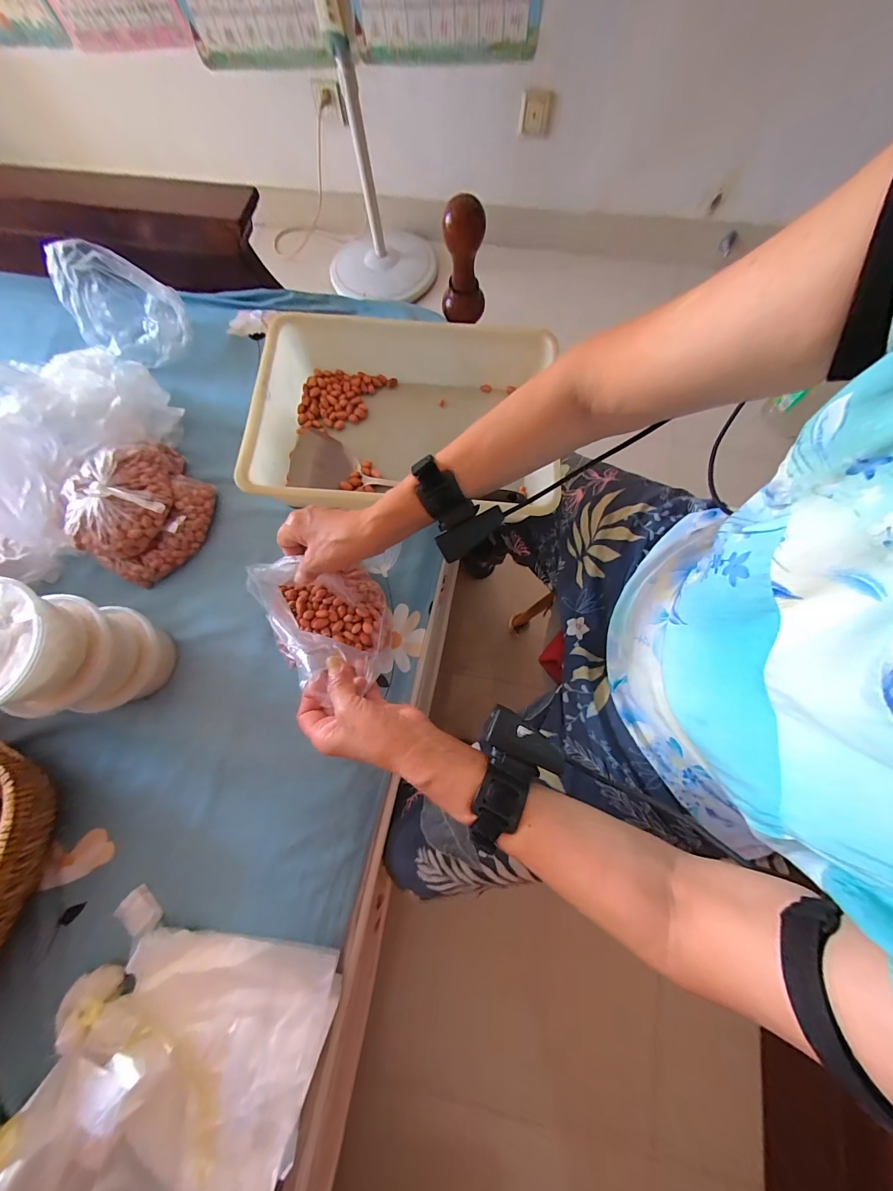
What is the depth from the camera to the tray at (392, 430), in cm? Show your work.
Edge pixels: (264, 337), (554, 360)
True size parallel to the image plane ≈ 39.2 cm
Apparent size = sqrt((554 - 264)^2 + (360 - 337)^2) = 291 px
Focal length ≈ 380 px
Depth = focal length * true size / apparent size = 380 * 39.2 / 291 = 51.2 cm
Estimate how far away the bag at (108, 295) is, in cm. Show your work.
Edge pixels: (44, 250), (189, 342)
True size parallel to the image plane ≈ 25.2 cm
Apparent size = sqrt((189 - 44)^2 + (342 - 250)^2) = 172 px
Depth = focal length * true size / apparent size = 380 * 25.2 / 172 = 55.7 cm
